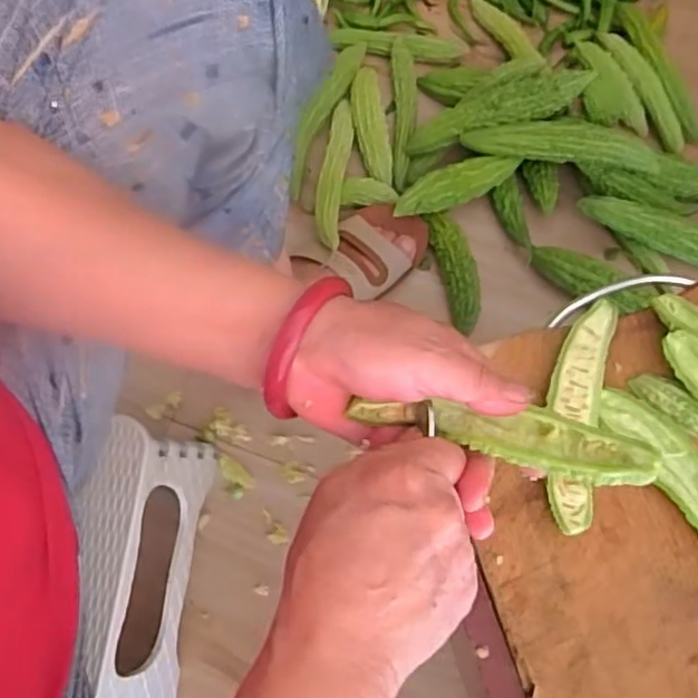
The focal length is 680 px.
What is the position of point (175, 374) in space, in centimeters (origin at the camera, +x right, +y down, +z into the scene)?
(-17.3, 2.5, 68.3)

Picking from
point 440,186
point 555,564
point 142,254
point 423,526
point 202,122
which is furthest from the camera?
point 440,186

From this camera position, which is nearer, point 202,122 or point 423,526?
point 423,526

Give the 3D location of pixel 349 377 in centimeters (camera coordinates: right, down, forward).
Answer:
(0.0, 1.3, 31.0)

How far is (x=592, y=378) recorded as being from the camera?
0.429 m

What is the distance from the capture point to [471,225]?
73.8 cm

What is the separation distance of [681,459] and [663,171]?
38.3cm

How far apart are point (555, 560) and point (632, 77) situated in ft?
1.806

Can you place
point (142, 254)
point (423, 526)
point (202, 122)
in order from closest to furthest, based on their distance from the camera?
point (423, 526)
point (142, 254)
point (202, 122)

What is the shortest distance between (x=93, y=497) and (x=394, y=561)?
11.22 inches

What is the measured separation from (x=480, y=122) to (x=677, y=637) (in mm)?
503

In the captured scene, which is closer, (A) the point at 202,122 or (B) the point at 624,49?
(A) the point at 202,122

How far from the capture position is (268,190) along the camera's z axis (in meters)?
0.465

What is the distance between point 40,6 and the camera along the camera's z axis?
0.325 m

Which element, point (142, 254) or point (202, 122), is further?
point (202, 122)

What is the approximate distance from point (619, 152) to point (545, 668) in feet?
1.578

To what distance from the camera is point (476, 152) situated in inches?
27.45

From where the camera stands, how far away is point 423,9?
0.821 metres

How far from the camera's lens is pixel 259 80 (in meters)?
0.391

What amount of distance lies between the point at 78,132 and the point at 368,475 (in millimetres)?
226

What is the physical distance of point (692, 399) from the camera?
42.4 centimetres

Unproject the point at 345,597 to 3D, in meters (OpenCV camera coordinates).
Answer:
(-0.002, 0.099, 0.272)

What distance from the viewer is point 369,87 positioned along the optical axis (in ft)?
2.509
